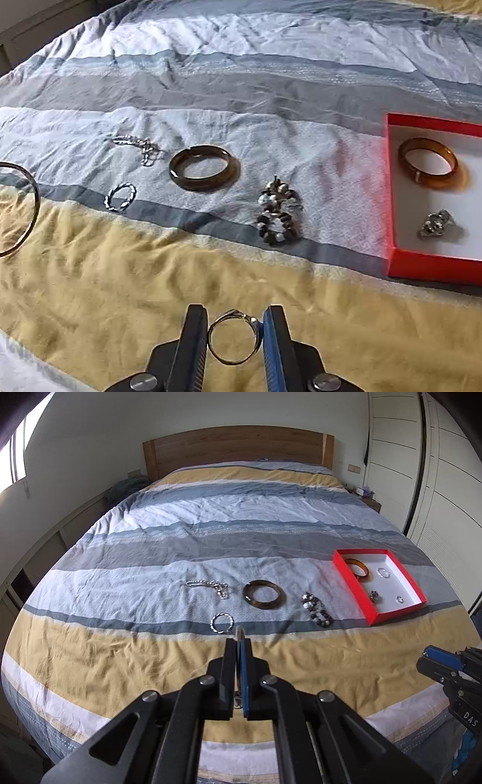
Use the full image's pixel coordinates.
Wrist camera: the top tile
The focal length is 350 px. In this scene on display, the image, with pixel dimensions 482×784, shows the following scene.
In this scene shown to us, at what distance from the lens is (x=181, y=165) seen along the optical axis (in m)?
0.41

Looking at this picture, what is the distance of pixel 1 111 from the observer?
2.093ft

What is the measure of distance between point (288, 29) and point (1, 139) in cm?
68.1

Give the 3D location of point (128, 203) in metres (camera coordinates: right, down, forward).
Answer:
(-0.124, 0.007, 0.372)

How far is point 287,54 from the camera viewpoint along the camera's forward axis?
2.156 feet

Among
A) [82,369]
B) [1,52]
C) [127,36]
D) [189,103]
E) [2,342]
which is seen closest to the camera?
[82,369]

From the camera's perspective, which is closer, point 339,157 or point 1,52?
point 339,157

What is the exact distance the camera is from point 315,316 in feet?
0.83

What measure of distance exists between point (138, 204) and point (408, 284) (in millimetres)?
281

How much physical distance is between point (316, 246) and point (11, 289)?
0.31m

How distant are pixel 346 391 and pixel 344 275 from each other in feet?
0.72

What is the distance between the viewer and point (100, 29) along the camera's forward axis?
41.10 inches

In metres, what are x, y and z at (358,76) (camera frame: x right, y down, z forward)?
(0.202, -0.209, 0.557)

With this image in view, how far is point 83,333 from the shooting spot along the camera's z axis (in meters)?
0.26

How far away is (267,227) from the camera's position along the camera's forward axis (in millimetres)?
321

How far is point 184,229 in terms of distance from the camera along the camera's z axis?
33.4cm

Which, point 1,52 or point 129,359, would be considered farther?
point 1,52
